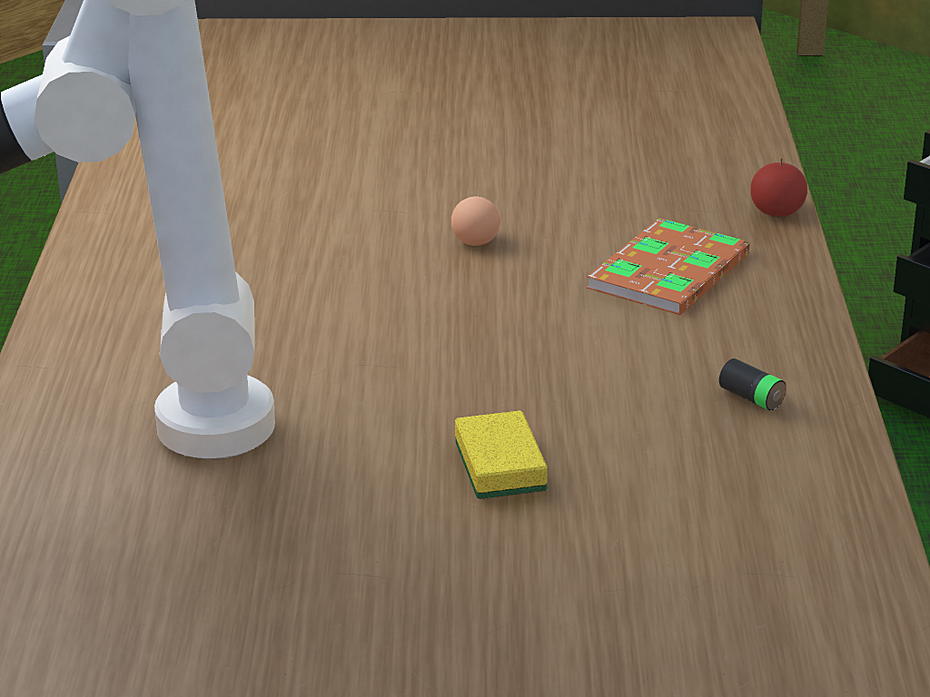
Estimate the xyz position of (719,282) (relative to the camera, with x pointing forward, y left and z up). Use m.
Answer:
(2.256, -0.285, 0.074)

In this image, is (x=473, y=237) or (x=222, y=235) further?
(x=473, y=237)

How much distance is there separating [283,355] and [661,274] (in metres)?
0.435

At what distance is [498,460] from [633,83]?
3.250ft

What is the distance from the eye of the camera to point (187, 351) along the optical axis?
189.7 centimetres

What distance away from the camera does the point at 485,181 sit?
8.154 feet

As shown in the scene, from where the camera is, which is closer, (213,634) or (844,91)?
(213,634)

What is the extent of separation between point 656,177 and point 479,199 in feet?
0.937

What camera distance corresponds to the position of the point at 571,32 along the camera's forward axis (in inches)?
114.80

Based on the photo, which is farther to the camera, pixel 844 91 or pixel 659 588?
pixel 844 91

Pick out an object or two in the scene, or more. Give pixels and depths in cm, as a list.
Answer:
- book (668, 266): 225.8 cm
- ball (475, 220): 230.1 cm

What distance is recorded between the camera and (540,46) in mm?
2868

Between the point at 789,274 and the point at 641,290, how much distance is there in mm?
184

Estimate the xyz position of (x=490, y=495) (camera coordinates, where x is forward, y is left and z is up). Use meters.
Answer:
(1.890, -0.024, -0.138)

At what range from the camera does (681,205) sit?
242.4cm

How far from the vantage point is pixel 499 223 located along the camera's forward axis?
232.0 centimetres

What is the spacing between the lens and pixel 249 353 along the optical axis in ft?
6.247

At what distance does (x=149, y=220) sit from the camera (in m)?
2.399
